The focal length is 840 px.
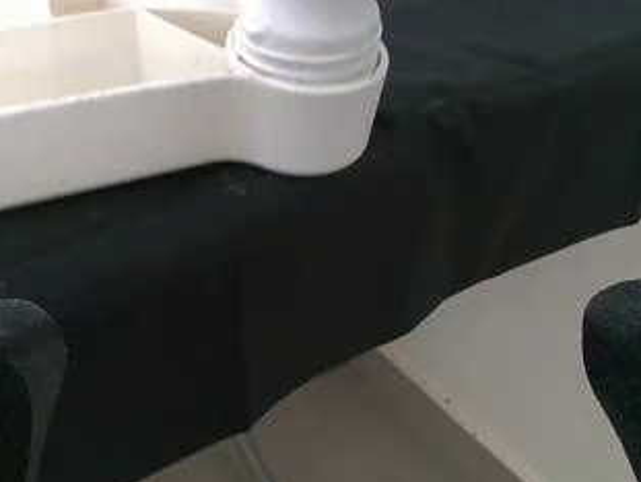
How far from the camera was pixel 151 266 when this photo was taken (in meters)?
0.270

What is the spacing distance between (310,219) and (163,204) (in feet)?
0.176

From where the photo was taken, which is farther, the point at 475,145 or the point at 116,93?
the point at 475,145

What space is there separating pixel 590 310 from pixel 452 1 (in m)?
0.356

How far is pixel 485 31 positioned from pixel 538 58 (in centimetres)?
3.0

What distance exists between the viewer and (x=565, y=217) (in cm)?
42.2

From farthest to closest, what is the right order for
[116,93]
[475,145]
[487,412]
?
[487,412], [475,145], [116,93]

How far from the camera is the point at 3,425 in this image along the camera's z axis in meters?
0.080

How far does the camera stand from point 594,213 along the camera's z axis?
17.26 inches

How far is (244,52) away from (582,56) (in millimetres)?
199

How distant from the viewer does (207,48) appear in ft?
0.950

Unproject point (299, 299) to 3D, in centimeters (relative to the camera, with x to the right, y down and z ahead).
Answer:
(-0.8, 2.2, 31.4)

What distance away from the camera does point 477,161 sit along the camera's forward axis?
0.362m

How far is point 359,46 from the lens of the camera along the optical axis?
286mm

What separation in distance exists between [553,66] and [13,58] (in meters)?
0.241

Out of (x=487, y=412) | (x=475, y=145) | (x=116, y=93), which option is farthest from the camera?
(x=487, y=412)

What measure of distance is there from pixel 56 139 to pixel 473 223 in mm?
185

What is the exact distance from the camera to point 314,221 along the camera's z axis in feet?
1.006

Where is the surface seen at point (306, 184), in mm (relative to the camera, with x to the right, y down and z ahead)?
(-5, -20, 303)

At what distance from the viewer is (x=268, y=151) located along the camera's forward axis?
29.6cm

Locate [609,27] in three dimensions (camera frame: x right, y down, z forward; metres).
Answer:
(0.146, -0.108, 0.435)

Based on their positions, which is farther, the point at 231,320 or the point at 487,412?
the point at 487,412
